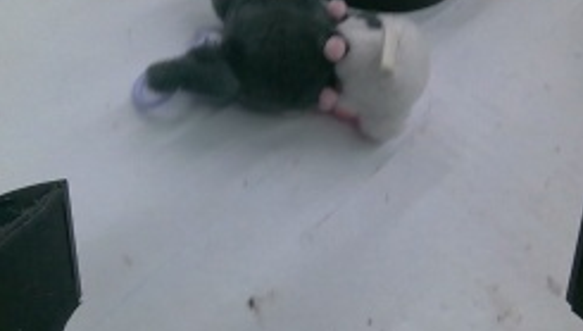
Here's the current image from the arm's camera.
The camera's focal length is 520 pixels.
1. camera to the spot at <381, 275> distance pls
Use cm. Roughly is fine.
24 centimeters
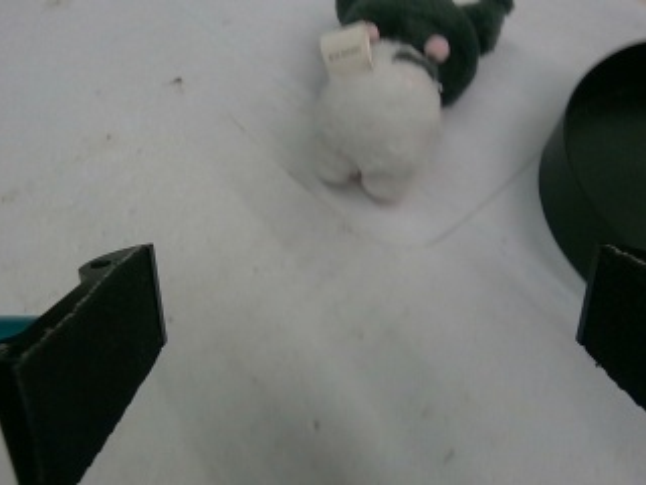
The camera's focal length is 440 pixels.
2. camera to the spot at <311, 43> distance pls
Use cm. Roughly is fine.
25 centimeters
